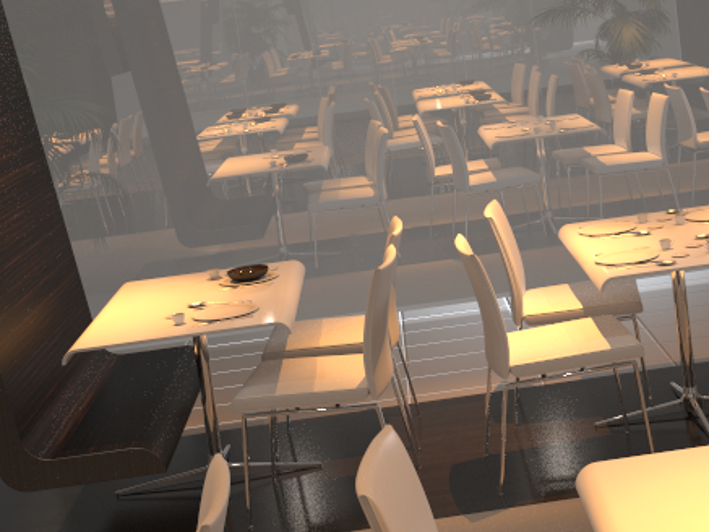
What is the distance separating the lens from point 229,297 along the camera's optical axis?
5647 millimetres

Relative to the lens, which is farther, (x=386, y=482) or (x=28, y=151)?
(x=28, y=151)

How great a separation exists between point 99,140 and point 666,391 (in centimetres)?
343

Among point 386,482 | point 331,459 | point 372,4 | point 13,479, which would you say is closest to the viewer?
point 386,482

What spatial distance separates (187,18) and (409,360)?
220 cm

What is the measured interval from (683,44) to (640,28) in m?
0.26

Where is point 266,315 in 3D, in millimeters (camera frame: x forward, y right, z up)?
(5242, -308, -171)

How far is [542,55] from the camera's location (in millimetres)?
7732

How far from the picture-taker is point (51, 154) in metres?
7.86

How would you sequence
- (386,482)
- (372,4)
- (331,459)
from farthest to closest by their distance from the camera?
1. (372,4)
2. (331,459)
3. (386,482)

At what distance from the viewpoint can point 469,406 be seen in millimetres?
6296

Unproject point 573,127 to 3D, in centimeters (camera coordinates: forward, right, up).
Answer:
(781, 120, 76)

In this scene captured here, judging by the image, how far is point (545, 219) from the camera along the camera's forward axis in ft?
25.9

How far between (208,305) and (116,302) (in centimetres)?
50

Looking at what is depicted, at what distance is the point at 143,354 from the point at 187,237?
5.44ft

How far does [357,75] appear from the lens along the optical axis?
7.76 meters

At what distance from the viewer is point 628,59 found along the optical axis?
7732 mm

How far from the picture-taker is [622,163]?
784 centimetres

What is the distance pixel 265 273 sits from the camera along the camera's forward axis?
591 cm

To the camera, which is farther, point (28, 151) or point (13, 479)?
point (28, 151)

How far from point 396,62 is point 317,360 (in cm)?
267

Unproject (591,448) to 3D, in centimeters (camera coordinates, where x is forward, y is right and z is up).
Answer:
(554, 91, -69)

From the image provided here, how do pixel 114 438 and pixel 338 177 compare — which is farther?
pixel 338 177
